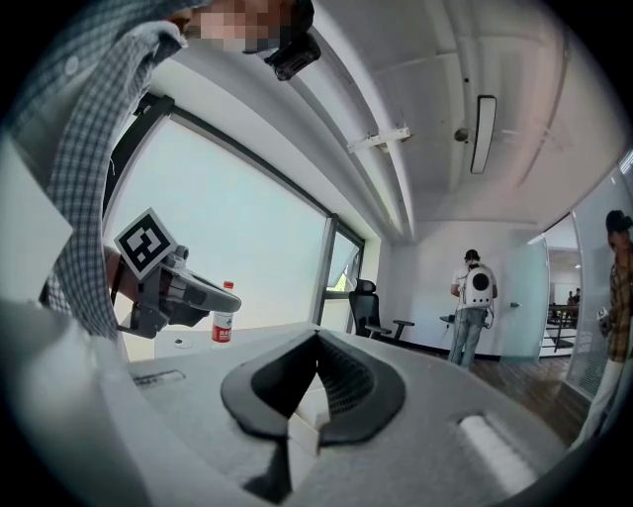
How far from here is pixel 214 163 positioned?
28.82 inches

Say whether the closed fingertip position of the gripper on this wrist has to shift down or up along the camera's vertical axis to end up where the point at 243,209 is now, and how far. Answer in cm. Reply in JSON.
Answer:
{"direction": "up", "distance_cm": 34.4}

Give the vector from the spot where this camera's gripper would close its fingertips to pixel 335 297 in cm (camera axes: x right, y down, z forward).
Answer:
(23.2, 49.6, 166.5)

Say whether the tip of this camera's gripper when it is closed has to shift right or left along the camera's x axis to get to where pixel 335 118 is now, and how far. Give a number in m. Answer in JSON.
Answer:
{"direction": "right", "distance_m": 0.117}

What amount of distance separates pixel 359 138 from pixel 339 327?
2.237 meters

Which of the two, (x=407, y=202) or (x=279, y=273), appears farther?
(x=407, y=202)

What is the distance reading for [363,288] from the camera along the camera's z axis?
167.2cm

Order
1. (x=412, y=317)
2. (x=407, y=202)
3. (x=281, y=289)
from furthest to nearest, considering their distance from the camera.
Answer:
(x=412, y=317) → (x=407, y=202) → (x=281, y=289)

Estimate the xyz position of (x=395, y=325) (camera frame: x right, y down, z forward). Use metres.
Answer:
(1.504, 1.406, 2.535)

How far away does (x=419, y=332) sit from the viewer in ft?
7.349

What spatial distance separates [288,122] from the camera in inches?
27.96

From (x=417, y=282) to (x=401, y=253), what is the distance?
2.190ft

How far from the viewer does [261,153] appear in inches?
33.62

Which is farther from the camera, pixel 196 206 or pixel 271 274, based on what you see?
pixel 271 274

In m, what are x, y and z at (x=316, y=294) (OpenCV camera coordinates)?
(-0.003, 0.431, 1.497)

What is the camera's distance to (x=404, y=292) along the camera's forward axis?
8.478ft

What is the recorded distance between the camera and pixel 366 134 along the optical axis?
80.1 cm

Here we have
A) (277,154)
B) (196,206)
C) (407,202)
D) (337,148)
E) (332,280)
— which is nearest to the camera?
(196,206)

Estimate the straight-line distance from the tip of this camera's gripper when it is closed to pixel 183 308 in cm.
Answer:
22.9

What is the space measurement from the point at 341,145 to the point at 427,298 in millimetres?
2795

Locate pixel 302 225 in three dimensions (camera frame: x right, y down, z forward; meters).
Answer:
(-0.139, -0.251, 1.353)

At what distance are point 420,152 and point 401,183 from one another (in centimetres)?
138.8

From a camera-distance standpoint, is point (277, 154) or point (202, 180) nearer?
point (202, 180)

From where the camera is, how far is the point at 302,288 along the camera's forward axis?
1.400m

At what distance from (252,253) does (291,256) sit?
0.360m

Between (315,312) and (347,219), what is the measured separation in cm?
107.4

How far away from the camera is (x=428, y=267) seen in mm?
2404
